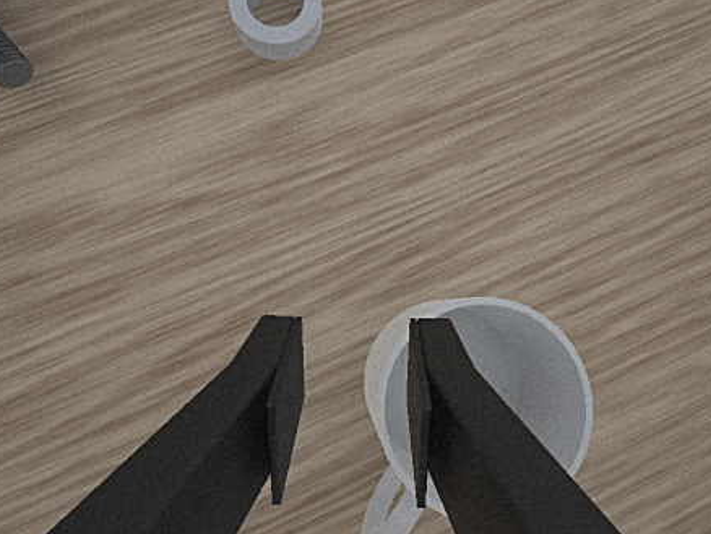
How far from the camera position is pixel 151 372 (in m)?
0.27

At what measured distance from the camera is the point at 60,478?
268mm

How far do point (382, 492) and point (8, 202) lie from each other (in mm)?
252

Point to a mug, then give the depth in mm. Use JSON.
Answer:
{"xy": [508, 364], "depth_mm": 281}

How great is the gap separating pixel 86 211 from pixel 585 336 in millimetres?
290

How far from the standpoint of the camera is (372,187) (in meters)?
0.29

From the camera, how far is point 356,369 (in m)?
0.28

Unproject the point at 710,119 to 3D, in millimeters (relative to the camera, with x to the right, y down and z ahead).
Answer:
(221, -92, 304)

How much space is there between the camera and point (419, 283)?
11.26 inches

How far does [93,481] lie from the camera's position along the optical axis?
0.880 feet

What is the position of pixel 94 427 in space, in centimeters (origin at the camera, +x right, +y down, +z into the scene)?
(-13.7, 8.4, 27.1)

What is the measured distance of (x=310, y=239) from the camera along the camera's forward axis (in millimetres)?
285

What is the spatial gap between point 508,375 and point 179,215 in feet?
0.67

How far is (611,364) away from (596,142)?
0.13m

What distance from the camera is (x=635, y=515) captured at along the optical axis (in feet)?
0.92
